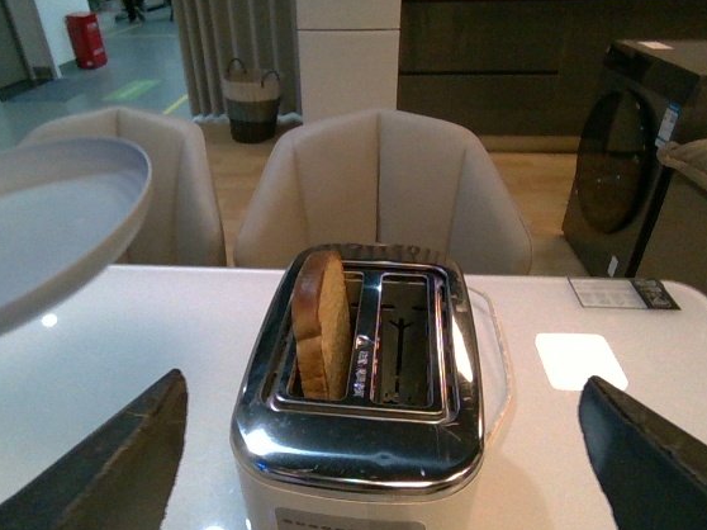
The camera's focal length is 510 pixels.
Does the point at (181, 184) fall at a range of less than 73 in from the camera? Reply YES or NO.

YES

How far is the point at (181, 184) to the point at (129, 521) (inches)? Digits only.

35.7

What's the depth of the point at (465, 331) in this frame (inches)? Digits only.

14.2

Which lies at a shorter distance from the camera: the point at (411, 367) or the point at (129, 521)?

point at (129, 521)

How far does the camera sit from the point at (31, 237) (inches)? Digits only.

13.0

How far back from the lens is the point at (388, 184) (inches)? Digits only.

36.6

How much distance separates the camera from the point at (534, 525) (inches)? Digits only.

17.1

